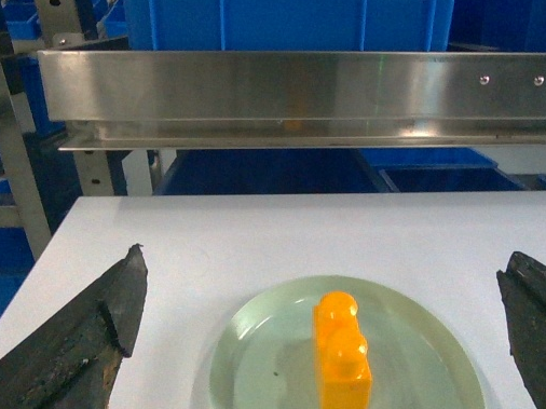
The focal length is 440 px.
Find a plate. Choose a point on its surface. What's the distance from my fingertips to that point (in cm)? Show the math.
Where the fingertips would meet: pixel (320, 275), depth ~ 10.0 cm
Plate: pixel (262, 383), depth ~ 30.0 cm
Ahead = object depth - fingertip depth = 30.0 - 10.0 = 20.0 cm
Right of the fingertips ~ -2.3 cm
Down from the fingertips ~ 12.0 cm
Straight-line distance = sqrt(ahead**2 + right**2 + down**2) = sqrt(20.0**2 + (-2.3)**2 + 12.0**2) = 23.4 cm
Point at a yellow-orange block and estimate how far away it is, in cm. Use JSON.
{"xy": [343, 375], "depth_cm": 26.9}
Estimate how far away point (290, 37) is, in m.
0.417
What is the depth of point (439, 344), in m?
0.325
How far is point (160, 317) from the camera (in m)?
0.355
